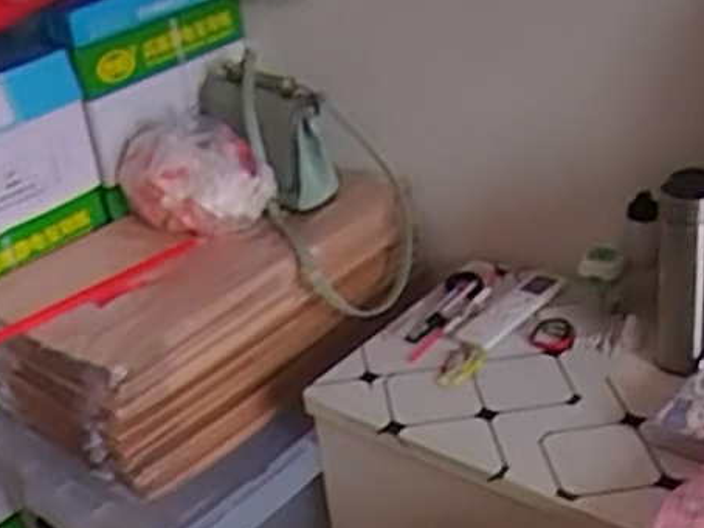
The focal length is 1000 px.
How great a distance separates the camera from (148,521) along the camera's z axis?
1146 millimetres

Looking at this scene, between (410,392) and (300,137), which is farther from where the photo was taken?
(300,137)

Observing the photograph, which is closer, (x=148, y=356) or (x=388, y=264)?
(x=148, y=356)

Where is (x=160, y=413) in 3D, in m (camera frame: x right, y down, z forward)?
(-0.241, 0.188, 1.259)

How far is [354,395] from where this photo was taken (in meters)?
1.191

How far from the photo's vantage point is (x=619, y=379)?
46.24 inches

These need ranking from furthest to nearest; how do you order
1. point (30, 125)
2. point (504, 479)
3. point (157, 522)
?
point (30, 125), point (157, 522), point (504, 479)

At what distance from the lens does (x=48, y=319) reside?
1.310 meters

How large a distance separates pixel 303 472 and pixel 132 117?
1.989 feet

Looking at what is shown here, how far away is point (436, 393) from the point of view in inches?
45.99

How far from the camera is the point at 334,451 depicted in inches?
48.44

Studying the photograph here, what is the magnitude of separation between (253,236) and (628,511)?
66.1cm

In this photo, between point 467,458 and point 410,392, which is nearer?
point 467,458

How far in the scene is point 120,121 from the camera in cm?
150.1

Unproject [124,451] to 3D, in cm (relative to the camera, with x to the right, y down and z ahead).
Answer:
(-26.7, 22.0, 117.6)

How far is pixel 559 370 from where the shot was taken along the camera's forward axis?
46.34 inches

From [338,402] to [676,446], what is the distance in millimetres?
387

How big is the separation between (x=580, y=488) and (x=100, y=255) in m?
0.793

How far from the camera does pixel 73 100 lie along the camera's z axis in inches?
57.01

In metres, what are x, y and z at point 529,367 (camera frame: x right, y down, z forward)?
(0.209, 0.122, 1.186)

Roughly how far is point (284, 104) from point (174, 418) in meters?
0.495

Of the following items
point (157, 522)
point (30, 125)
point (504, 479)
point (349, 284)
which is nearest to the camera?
point (504, 479)

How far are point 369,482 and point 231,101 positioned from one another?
0.644m
